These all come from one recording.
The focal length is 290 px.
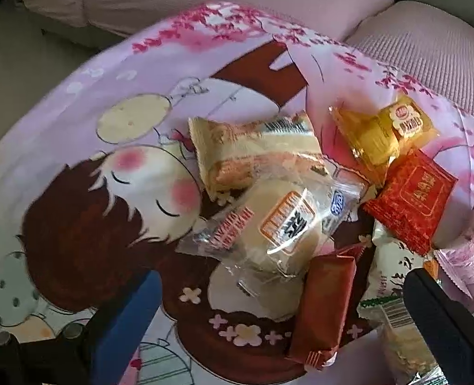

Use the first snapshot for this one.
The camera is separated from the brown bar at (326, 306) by 13.4 cm.
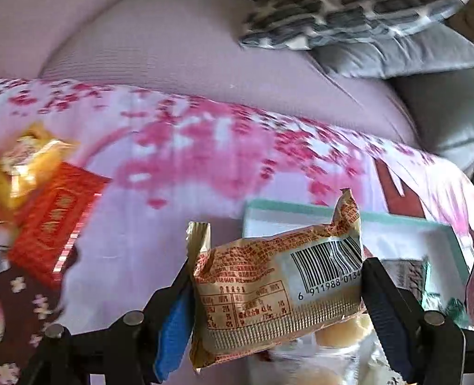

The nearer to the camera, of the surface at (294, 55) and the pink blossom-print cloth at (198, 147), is the pink blossom-print cloth at (198, 147).
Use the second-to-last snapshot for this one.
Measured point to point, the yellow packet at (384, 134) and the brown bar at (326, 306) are 14.5 cm apart.
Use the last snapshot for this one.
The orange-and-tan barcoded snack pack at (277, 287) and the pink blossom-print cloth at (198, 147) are 24.0 cm apart.
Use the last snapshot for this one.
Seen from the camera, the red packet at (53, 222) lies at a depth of 21.2 cm.
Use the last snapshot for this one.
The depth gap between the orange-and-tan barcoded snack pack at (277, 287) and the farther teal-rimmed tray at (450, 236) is 21.2 cm.
